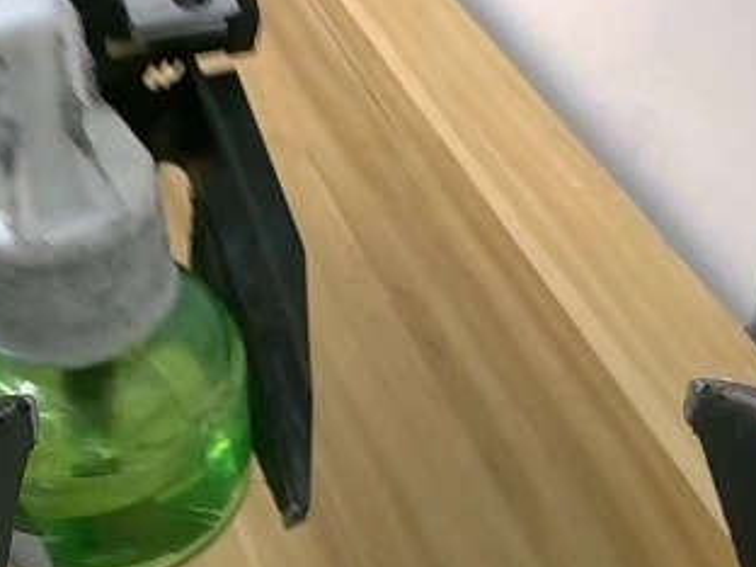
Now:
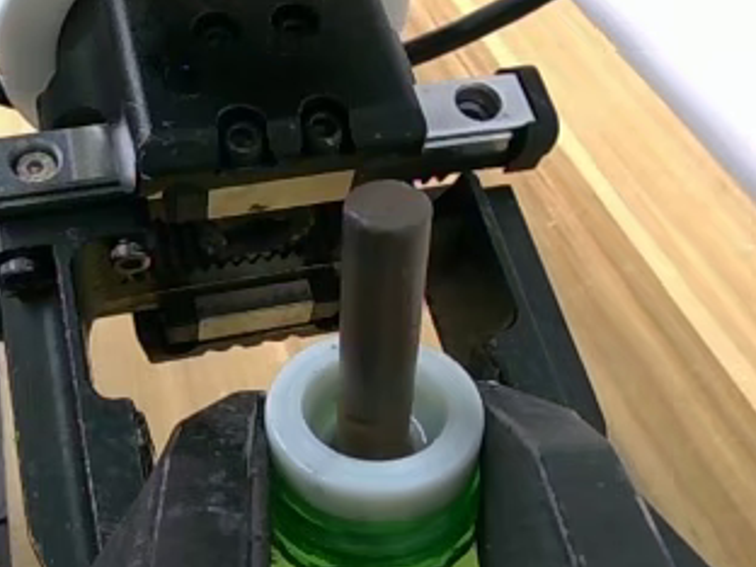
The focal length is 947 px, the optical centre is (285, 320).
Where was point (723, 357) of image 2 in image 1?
[549, 282]
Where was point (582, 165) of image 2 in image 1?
[433, 120]
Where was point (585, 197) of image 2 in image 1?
[434, 148]
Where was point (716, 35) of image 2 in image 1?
out of view
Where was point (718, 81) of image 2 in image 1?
[554, 40]
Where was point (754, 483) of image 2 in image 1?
[570, 386]
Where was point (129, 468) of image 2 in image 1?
moved
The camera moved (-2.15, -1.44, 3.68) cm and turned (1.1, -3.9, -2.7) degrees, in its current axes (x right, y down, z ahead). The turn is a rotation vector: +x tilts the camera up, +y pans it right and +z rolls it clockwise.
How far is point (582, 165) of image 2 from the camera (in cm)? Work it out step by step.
In image 1: (433, 120)
Lens distortion: small
Corrected for the turn = (433, 120) rotated by (-1.1, 3.9, 2.7) degrees = (508, 145)
Disparity in x = 508 − 582 = -74 px
Pixels from centre = 508 − 285 = 223 px
Depth = (focal length × move right − pixels from centre × move ahead) ÷ disparity = (947 × (-2.15) − 223 × 3.68) ÷ (-74) = (-2036.05 − 820.64) ÷ (-74) = -2856.69 ÷ (-74) = 38.6 cm
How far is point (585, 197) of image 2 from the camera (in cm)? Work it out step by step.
In image 1: (434, 148)
Lens distortion: small
Corrected for the turn = (434, 148) rotated by (-1.1, 3.9, 2.7) degrees = (508, 173)
Disparity in x = 508 − 585 = -77 px
Pixels from centre = 508 − 285 = 223 px
Depth = (focal length × move right − pixels from centre × move ahead) ÷ disparity = (947 × (-2.15) − 223 × 3.68) ÷ (-77) = (-2036.05 − 820.64) ÷ (-77) = -2856.69 ÷ (-77) = 37.1 cm
